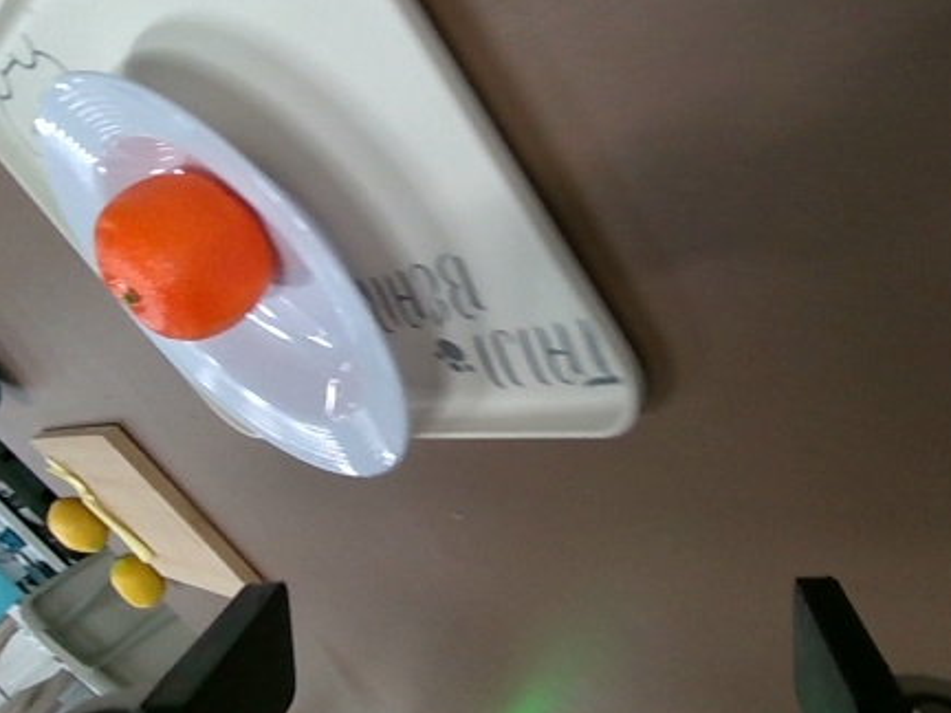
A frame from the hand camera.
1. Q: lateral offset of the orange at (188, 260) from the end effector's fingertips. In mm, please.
left by 159 mm
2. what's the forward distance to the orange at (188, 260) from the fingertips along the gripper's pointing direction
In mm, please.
197 mm
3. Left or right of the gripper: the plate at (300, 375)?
left
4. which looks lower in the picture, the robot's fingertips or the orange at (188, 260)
the robot's fingertips
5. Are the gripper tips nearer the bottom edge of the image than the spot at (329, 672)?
no
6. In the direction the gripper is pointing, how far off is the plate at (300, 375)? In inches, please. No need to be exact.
11 in
